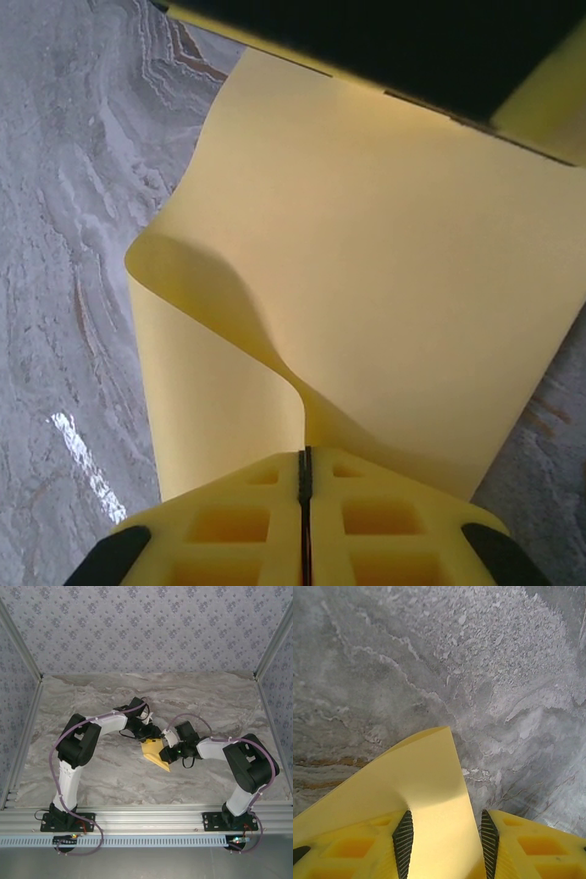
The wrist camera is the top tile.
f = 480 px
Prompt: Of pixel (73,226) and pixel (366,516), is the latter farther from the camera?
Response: No.

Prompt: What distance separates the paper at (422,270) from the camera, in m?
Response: 0.090

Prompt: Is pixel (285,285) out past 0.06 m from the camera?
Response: Yes.

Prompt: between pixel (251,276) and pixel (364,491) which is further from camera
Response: pixel (251,276)

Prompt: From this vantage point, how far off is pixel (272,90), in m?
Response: 0.111

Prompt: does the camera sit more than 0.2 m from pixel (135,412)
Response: No.

